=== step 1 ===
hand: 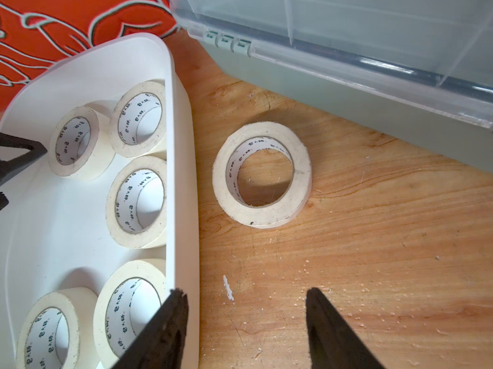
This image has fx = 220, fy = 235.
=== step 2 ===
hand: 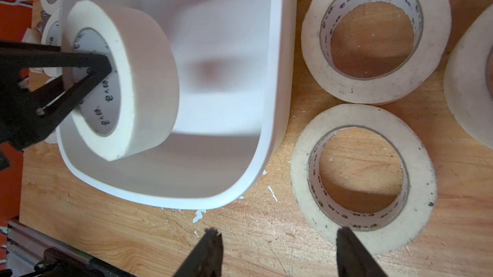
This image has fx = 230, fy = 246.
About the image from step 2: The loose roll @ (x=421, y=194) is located 131 mm from the end effector's fingertips.
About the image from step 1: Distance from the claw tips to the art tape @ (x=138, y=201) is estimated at 294 mm.
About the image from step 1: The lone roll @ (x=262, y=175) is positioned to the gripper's right.
